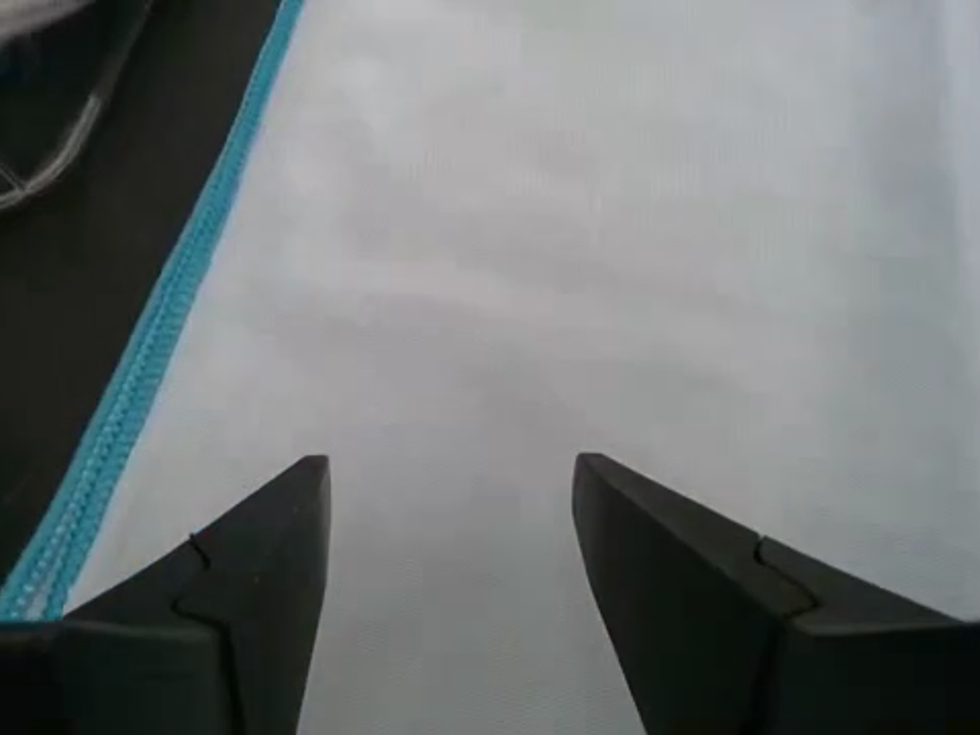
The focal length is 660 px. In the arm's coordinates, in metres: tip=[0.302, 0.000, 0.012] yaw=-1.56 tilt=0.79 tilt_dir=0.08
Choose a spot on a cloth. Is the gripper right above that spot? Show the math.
Cloth: at (615, 223)
Going straight down, the gripper lands at: (454, 521)
Error right in the picture ≈ 0.040 m
Error up in the picture ≈ 0.069 m
Picture right, in the arm's axes = (cos(yaw), sin(yaw)) = (cos(-1.56), sin(-1.56)) = (0.011, -1.000)
Picture up, in the arm's axes = (-sin(yaw), cos(yaw)) = (1.000, 0.011)
Move = error right × picture right + error up × picture up = 0.040 × (0.011, -1.000) + 0.069 × (1.000, 0.011) = (0.069, -0.039) m
Goal = tip + move = (0.302, 0.000) + (0.069, -0.039) = (0.371, -0.039) m
Distance to move = √(0.069² + (-0.039)²) = 0.079 m
Lined up (within 0.02 m)? 0.079 ≥ 0.02, so no
